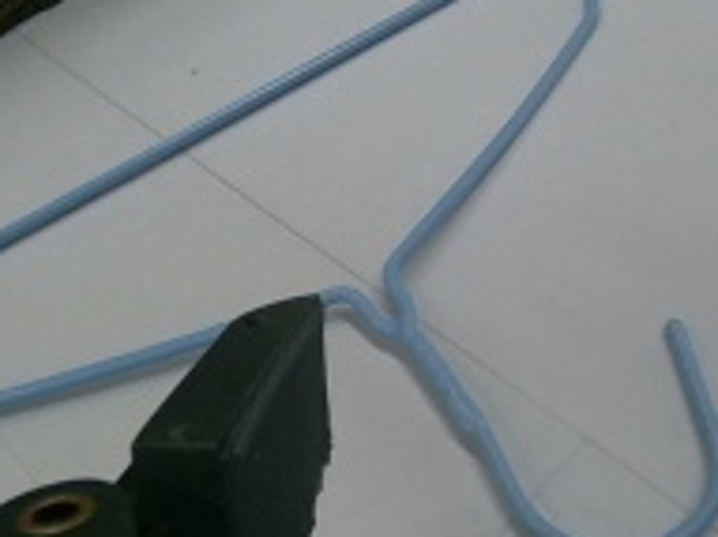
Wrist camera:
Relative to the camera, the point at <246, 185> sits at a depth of ten inches.
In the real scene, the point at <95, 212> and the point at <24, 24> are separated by five inches, point to point.
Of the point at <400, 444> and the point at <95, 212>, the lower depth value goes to the point at <400, 444>.
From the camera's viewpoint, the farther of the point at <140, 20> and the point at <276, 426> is the point at <140, 20>.
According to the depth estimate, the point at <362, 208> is nine inches from the camera.
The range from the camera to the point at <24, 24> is fourteen inches.
